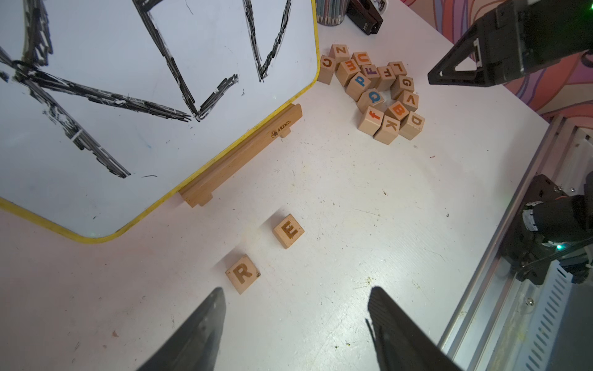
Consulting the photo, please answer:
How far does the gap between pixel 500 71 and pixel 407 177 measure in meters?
0.173

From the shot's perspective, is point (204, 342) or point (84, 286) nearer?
point (204, 342)

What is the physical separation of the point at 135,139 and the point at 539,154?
2.279ft

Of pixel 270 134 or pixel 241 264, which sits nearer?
pixel 241 264

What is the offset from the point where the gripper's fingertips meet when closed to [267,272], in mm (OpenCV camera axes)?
(-39, 61, 179)

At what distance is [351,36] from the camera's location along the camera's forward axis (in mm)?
457

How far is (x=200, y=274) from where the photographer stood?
0.858 ft

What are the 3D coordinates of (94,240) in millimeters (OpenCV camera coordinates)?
(-197, 53, 201)

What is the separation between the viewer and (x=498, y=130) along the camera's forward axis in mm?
434

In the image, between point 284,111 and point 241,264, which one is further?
point 284,111

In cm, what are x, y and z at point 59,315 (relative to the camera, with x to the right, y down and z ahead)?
(-25.9, 13.7, 22.6)

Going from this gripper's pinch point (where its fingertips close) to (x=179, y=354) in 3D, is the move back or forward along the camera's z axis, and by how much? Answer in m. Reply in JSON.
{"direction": "back", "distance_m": 0.035}

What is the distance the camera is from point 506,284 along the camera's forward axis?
0.321 m

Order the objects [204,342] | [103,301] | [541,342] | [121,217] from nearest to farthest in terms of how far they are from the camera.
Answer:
1. [204,342]
2. [121,217]
3. [103,301]
4. [541,342]

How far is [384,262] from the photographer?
0.996 feet

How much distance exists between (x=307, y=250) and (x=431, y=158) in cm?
28.0

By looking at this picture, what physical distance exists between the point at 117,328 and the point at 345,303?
0.269m

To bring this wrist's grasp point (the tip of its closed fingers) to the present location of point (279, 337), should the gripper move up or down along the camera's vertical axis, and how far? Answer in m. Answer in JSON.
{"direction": "down", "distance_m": 0.126}

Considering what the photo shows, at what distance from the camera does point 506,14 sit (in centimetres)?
20.5

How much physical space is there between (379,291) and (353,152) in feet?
0.949

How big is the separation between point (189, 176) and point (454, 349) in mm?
404

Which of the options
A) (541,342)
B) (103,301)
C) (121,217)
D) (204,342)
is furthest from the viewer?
(541,342)

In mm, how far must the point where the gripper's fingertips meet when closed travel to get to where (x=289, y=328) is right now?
201

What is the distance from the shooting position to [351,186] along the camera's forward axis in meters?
0.335

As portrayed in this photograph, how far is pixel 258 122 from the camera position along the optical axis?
0.282 m

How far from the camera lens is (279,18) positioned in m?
0.241

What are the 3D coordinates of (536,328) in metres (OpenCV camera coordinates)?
(0.351, 0.200, 0.303)
